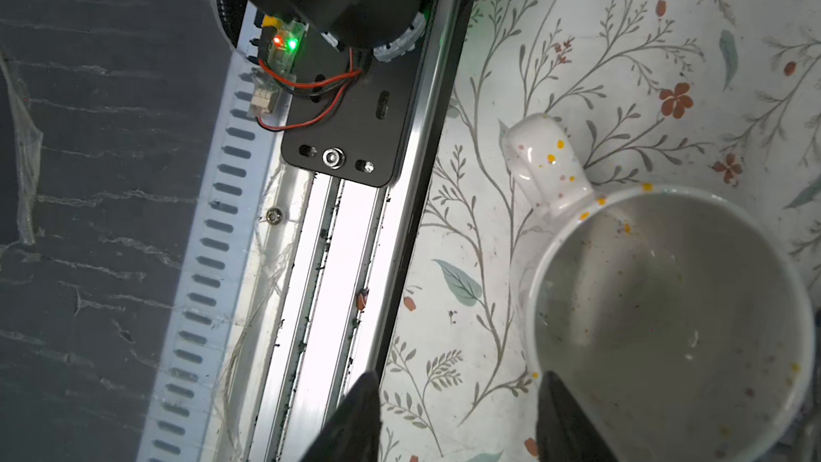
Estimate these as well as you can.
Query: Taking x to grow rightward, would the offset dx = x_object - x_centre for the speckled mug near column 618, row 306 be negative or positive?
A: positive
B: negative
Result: A
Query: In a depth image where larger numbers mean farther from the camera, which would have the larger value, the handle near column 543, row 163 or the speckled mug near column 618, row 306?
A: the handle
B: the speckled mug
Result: B
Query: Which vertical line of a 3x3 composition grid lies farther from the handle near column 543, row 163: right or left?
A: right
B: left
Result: B
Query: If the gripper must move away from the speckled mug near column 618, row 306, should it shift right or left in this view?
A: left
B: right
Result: A
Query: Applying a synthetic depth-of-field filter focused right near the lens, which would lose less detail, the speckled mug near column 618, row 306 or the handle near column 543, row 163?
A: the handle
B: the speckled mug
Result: A
